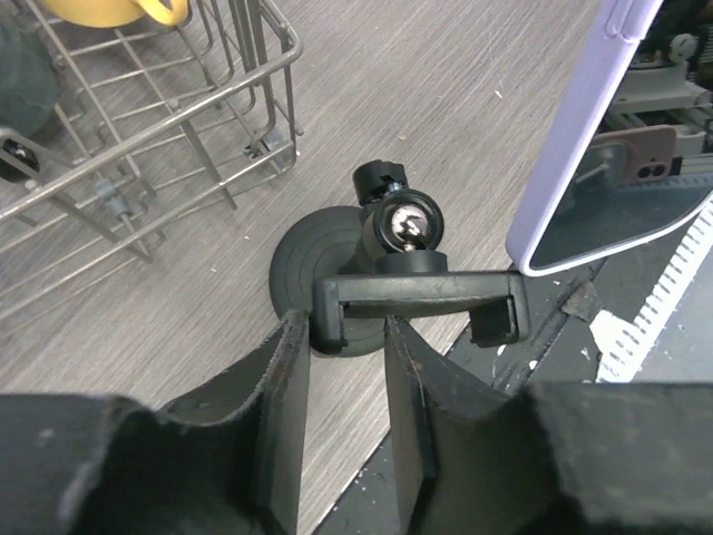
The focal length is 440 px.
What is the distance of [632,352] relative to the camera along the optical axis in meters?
0.346

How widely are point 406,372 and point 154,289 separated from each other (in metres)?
0.276

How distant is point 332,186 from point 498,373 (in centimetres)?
19.4

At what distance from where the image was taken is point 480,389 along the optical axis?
8.3 cm

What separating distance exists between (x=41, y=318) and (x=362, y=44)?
1.092 ft

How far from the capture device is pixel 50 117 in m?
0.318

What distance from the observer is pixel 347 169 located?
354 millimetres

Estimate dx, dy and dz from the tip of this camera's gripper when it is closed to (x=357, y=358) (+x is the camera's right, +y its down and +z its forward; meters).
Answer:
(0.003, 0.047, 0.174)

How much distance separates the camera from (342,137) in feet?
1.179

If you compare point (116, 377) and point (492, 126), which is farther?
point (492, 126)

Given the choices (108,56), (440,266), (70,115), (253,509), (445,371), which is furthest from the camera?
(108,56)

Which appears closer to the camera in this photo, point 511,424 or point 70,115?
point 511,424

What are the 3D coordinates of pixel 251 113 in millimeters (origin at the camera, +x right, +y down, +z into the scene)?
(-86, -127, 354)

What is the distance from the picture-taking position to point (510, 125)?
380mm

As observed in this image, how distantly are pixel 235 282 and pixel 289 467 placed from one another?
0.251 metres

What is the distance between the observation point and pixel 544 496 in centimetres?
3.3

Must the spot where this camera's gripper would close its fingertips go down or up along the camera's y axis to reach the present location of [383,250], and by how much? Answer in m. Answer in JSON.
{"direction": "up", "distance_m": 0.025}

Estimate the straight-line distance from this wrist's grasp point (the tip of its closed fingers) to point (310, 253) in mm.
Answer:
177

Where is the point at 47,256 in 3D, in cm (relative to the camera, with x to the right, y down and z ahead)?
(-22.5, -0.9, 31.4)

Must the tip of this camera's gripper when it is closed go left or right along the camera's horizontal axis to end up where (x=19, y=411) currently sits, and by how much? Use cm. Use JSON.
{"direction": "left", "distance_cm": 2.3}

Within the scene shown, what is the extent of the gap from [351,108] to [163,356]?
244 mm

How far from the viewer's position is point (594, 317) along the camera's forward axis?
34.6 centimetres

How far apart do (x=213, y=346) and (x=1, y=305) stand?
0.149 m

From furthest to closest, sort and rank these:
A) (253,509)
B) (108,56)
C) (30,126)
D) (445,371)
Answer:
1. (108,56)
2. (30,126)
3. (445,371)
4. (253,509)

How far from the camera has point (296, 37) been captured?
0.183m

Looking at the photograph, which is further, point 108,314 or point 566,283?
point 566,283

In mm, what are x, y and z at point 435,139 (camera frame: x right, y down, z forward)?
(65, -110, 368)
